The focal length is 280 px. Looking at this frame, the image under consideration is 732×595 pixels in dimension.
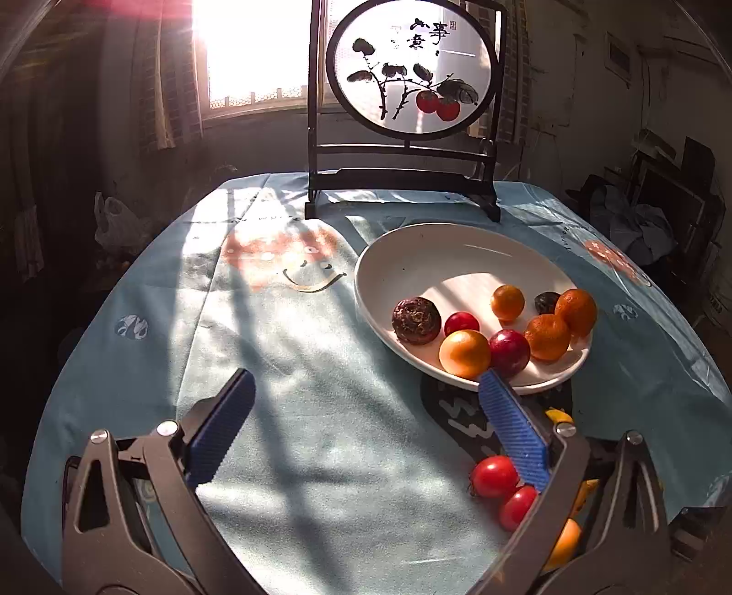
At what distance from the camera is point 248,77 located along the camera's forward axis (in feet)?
2.618

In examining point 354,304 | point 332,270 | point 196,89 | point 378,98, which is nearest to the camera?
point 354,304

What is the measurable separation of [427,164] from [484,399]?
1.113 metres

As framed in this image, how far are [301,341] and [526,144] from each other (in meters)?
1.143

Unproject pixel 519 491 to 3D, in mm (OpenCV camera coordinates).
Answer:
(94, 123, 120)

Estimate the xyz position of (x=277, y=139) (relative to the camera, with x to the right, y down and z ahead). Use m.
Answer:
(-0.349, -0.596, 0.961)

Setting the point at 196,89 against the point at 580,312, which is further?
the point at 196,89

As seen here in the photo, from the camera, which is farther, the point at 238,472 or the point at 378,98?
the point at 378,98

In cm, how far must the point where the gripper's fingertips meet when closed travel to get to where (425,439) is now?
9.0

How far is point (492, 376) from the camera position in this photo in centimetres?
10.2

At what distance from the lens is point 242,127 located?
0.908 metres

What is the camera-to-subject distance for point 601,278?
0.322 m

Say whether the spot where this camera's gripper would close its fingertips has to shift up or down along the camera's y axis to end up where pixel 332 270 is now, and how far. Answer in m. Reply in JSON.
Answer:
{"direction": "up", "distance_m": 0.058}

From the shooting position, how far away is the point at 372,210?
45.9 cm

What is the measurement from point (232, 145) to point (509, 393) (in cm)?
121.5

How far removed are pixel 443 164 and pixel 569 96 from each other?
0.810 m

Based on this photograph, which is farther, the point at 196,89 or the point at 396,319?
the point at 196,89

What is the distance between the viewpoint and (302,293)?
11.47 inches

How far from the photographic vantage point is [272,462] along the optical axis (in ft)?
0.507

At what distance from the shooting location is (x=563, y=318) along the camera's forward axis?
8.44 inches

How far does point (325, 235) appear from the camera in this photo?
385 millimetres

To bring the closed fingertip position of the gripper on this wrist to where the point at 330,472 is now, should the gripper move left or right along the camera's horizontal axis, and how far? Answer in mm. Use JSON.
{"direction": "left", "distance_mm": 23}

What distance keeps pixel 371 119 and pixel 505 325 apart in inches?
16.31

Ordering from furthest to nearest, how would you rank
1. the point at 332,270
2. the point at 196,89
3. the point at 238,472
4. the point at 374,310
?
the point at 196,89
the point at 332,270
the point at 374,310
the point at 238,472

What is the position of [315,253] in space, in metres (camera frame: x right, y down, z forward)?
(-0.065, -0.048, 0.355)

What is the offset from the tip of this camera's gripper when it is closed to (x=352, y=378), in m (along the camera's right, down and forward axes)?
(-0.010, 0.033, 0.079)

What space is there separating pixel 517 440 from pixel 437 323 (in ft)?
0.520
